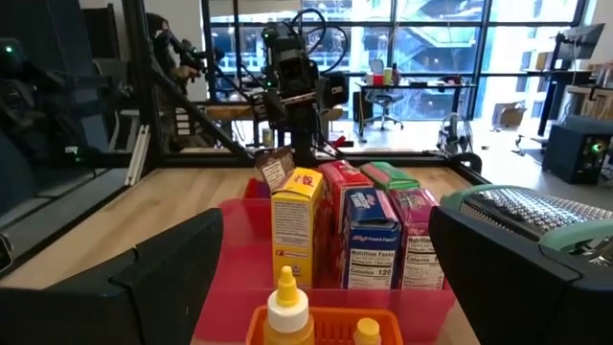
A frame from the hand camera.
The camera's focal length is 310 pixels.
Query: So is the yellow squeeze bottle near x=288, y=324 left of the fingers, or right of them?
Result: left
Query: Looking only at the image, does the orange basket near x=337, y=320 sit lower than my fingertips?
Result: yes
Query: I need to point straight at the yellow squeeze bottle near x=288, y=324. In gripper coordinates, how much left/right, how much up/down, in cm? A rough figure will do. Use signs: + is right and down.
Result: -2, 10
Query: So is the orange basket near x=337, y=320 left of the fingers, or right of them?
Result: right
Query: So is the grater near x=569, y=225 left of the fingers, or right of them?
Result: right
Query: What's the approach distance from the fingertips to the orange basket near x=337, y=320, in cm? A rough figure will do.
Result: 9
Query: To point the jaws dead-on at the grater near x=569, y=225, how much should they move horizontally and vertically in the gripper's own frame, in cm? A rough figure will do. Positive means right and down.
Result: 21, 8
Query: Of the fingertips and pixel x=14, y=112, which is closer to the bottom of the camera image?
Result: the fingertips
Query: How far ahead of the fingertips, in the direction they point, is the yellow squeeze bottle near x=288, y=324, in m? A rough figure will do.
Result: 0.05
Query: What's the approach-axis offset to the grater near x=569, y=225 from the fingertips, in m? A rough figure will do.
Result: 0.13
